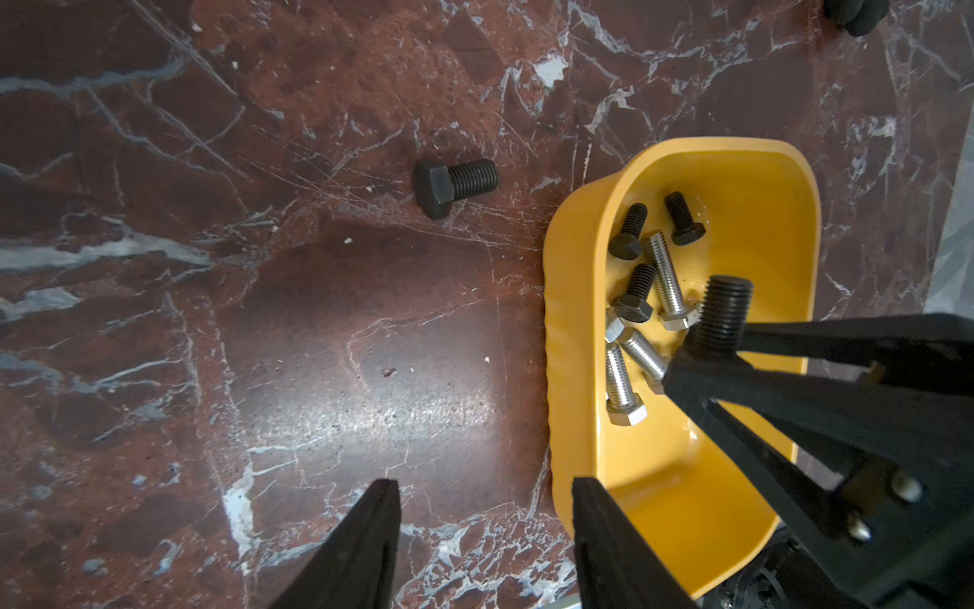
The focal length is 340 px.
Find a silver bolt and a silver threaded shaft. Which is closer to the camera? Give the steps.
Silver bolt: pixel (857, 527), depth ≈ 10.4 cm
Silver threaded shaft: pixel (654, 244), depth ≈ 22.2 cm
Comparison: 10.4 < 22.2
Answer: silver bolt
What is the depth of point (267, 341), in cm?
15.8
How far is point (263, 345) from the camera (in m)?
0.158
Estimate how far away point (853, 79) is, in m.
0.300
